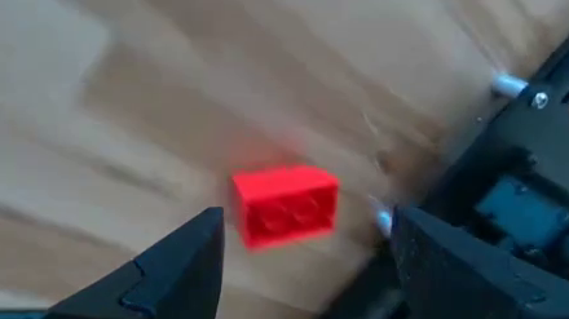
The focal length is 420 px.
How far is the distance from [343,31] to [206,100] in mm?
73

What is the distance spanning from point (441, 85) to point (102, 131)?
0.601 feet

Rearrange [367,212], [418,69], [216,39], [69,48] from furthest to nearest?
[367,212]
[418,69]
[216,39]
[69,48]

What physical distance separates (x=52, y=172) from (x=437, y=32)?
202 mm

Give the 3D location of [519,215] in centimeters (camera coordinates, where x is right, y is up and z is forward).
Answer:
(12.1, -2.9, 21.9)

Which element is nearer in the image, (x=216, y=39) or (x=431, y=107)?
(x=216, y=39)

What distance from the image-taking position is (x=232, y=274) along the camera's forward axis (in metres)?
0.252

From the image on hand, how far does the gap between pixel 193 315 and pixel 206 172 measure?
5.36 inches

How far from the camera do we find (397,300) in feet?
0.900

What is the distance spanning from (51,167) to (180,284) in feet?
0.457

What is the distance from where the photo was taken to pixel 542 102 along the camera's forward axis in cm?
22.9

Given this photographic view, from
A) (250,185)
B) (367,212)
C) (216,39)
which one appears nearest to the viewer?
(216,39)

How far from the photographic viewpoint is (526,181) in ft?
0.756

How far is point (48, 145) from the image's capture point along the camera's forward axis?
0.568ft

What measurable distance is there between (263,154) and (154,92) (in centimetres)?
6.5

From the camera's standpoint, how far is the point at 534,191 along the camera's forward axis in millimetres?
222

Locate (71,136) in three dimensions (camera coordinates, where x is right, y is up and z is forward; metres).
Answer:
(-0.091, 0.010, 0.175)

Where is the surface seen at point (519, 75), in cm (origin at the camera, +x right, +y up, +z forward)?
(14.6, 5.2, 26.2)

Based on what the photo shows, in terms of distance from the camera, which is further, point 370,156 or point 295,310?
point 295,310

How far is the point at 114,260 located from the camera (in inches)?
8.46

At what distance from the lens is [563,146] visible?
24.2 centimetres

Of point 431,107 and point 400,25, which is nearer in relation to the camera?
point 400,25

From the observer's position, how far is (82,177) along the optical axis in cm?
18.6
